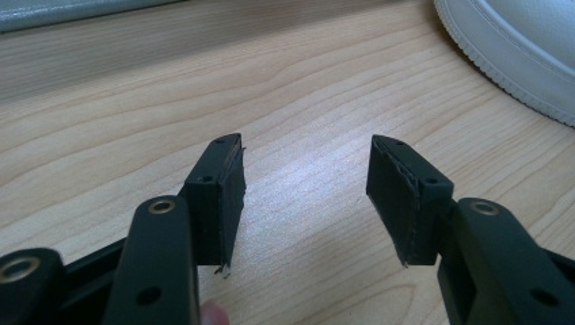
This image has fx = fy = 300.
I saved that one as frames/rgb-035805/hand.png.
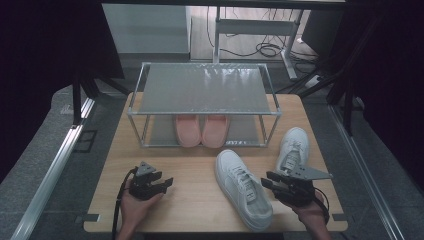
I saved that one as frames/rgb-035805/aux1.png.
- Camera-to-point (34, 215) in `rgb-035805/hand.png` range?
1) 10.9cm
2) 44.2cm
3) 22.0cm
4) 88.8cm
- 1
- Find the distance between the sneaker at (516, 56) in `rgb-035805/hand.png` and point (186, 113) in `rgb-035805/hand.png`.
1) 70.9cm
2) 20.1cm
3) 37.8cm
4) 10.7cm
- 2
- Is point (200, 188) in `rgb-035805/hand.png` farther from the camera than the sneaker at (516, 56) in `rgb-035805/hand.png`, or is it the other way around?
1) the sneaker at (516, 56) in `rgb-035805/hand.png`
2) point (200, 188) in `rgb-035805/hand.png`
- 1
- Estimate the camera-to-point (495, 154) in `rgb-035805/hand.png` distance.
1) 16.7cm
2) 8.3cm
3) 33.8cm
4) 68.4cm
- 1
